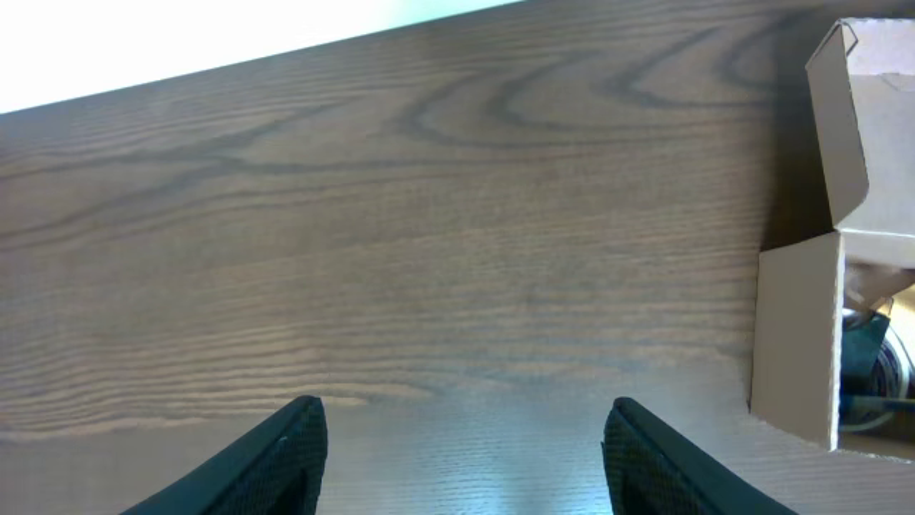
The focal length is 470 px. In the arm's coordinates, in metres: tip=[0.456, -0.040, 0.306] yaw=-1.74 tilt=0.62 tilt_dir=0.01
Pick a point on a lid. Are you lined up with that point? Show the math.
Lid: at (862, 62)
Going straight down, the gripper lands at: (504, 352)
Offset right in the picture ≈ 0.260 m
Offset up in the picture ≈ 0.213 m
Picture right, in the arm's axes = (cos(yaw), sin(yaw)) = (cos(-1.74), sin(-1.74)) = (-0.168, -0.986)
Picture up, in the arm's axes = (-sin(yaw), cos(yaw)) = (0.986, -0.168)
Move = offset right * picture right + offset up * picture up = 0.260 * (-0.168, -0.986) + 0.213 * (0.986, -0.168) = (0.166, -0.292) m
Goal = tip + move = (0.456, -0.040) + (0.166, -0.292) = (0.622, -0.332) m
Length of the move = sqrt(0.166^2 + (-0.292)^2) = 0.336 m
Lined up (within 0.02 m)? 0.336 >= 0.02, so no
